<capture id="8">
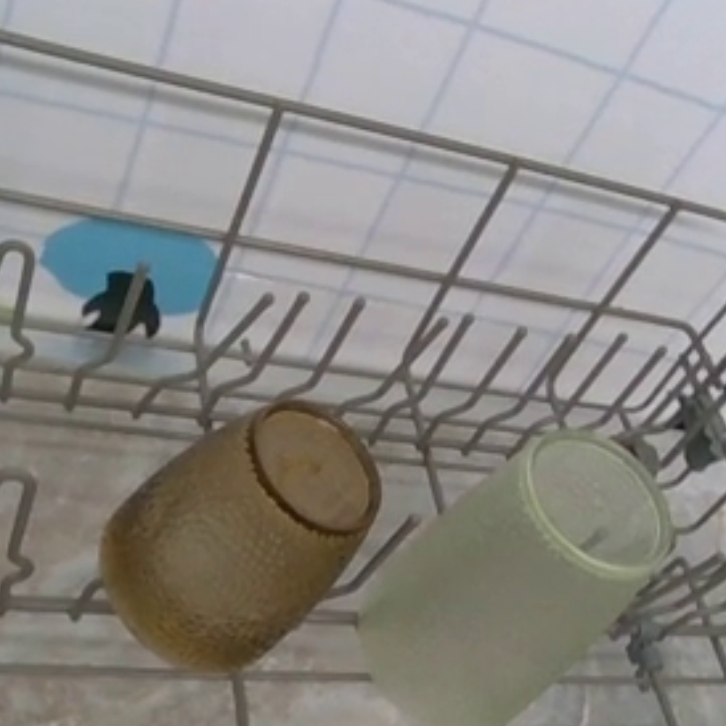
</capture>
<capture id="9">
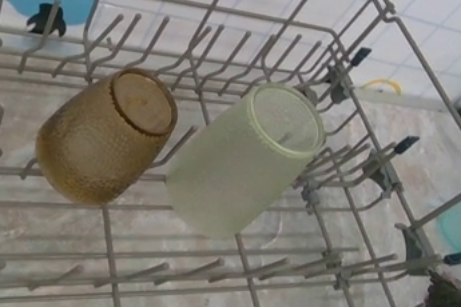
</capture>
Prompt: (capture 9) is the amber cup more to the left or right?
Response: left

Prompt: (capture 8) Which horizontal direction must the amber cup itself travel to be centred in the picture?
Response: right

